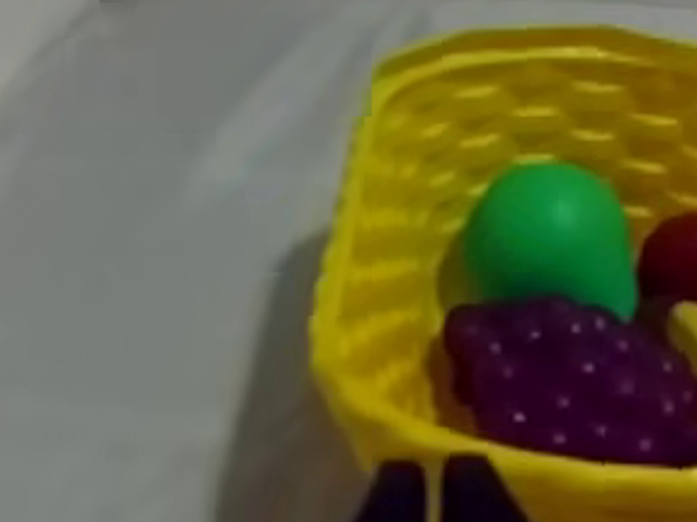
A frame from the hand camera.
(1) Depth estimate for the point at (176, 384), please.
Solution: 40.1 cm
(2) camera distance: the point at (664, 168) less than the point at (168, 137)? Write 1 for yes and 0 for no.
Solution: 1
(3) Of the two, the point at (185, 83) and the point at (584, 413), which is closest to the camera?
Solution: The point at (584, 413)
(4) Could you estimate how far the point at (501, 370) is from the camera?
Solution: 31.6 cm
(5) The point at (168, 137) and the point at (185, 83): distance?
Solution: 6.7 cm
